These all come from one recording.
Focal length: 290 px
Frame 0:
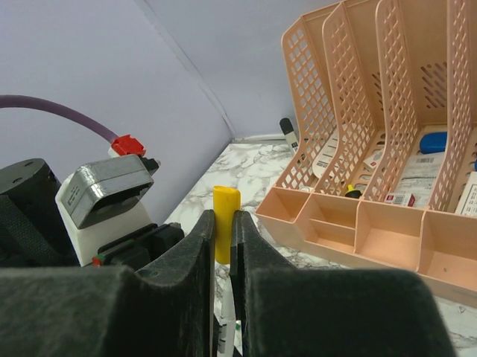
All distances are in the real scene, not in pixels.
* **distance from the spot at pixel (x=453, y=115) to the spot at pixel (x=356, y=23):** 9 in.
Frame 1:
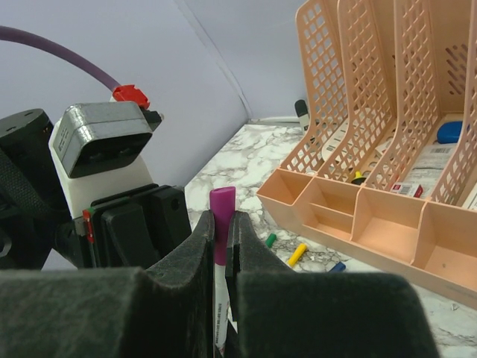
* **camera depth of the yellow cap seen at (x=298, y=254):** 18 in.
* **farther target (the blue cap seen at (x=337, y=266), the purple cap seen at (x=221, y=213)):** The blue cap.
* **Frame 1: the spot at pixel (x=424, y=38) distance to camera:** 17 in.
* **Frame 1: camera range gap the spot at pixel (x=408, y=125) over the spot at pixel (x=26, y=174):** 9 in.
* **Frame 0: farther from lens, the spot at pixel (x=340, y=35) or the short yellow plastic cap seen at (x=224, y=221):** The spot at pixel (x=340, y=35).
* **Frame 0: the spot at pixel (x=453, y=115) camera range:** 15 in.
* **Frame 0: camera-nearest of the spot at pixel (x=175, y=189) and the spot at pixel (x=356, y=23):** The spot at pixel (x=356, y=23).
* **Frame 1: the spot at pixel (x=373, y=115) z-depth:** 21 in.
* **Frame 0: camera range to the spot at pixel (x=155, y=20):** 29 in.
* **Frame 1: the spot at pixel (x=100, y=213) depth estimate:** 7 in.
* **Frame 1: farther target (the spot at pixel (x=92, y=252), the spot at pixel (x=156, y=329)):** The spot at pixel (x=92, y=252).
